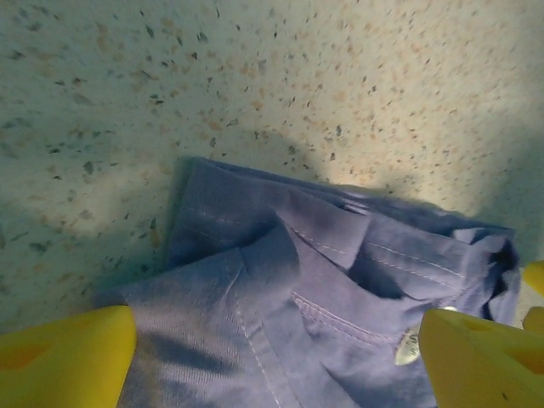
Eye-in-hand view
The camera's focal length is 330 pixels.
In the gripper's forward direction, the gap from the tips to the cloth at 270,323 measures 1.0 cm.
